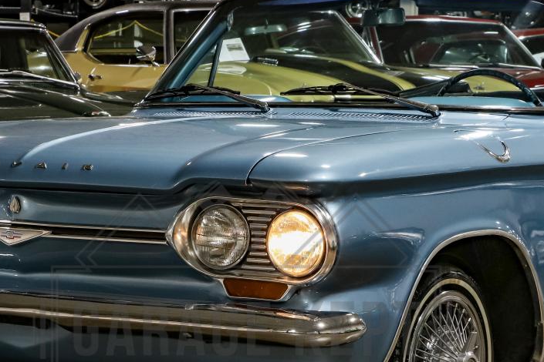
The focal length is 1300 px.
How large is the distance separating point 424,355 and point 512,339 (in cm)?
52

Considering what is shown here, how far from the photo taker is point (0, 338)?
11.0 ft

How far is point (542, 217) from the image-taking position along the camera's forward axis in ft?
12.3

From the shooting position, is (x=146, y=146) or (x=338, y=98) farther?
(x=338, y=98)

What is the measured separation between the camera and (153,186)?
3.16 metres

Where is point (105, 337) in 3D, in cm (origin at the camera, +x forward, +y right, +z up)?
(322, -42, -39)

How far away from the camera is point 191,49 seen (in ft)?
15.4

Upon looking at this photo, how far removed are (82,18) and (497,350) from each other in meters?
17.2

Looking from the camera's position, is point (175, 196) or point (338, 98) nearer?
point (175, 196)

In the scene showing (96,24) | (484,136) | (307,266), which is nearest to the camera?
(307,266)

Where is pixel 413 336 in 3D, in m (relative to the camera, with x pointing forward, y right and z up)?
(3.37, 0.37, -0.41)

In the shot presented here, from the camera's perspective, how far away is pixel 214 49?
15.3 ft

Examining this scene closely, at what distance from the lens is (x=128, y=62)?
37.9ft

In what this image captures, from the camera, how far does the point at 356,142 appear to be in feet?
10.8

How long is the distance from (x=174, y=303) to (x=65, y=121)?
1.10 m

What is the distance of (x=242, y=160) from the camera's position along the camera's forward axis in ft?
10.3

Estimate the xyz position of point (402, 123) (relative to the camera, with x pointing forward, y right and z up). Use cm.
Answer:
(376, 38, 17)

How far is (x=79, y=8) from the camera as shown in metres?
20.3

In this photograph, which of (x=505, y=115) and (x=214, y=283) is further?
(x=505, y=115)

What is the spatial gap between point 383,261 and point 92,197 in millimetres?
753

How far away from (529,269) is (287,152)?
0.94m

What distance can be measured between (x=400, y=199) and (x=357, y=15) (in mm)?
1398

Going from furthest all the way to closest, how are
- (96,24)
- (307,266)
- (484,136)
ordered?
1. (96,24)
2. (484,136)
3. (307,266)
